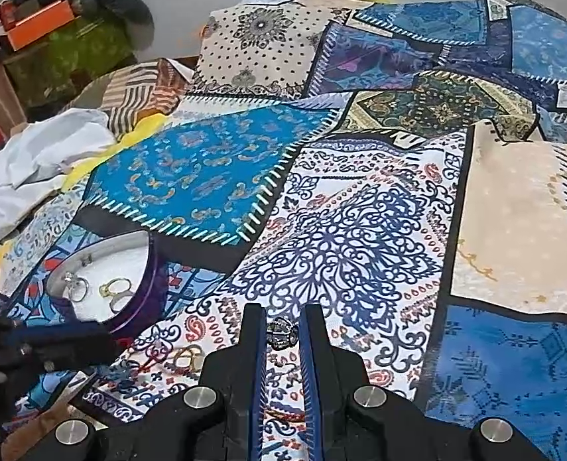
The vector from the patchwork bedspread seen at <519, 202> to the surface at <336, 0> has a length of 26.9 inches.
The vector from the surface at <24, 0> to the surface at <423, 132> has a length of 65.2 inches.
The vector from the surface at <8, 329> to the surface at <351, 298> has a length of 7.5 inches.
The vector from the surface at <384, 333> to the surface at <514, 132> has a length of 11.8 inches.
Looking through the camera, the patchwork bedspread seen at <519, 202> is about 11.1 inches away.
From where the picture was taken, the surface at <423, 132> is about 16.2 inches away.
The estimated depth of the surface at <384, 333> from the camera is 8.2 inches.
